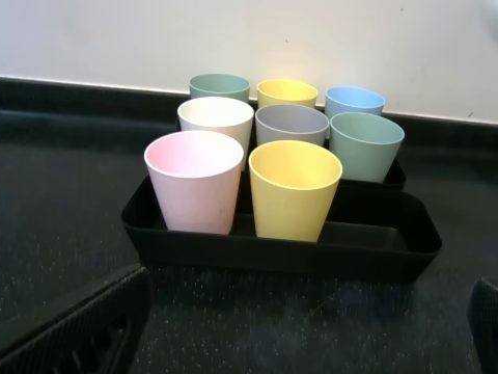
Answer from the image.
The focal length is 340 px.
Moving the pink cup at (192,157) toward the yellow cup at (294,166): is that a move to the left or to the right in this view?
right
Does the yellow cup at (294,166) have a width smaller than 3 cm? Yes or no?
no
In the wrist camera image, does the yellow cup at (294,166) need to be moved right or left to be at the black tray at (377,254)?
right
In the frame, which way do you look from the pink cup at (192,157) to find the black tray at (377,254): down or up?
down
Picture-wise, does getting the yellow cup at (294,166) to the black tray at (377,254) require moving it down or up?
down
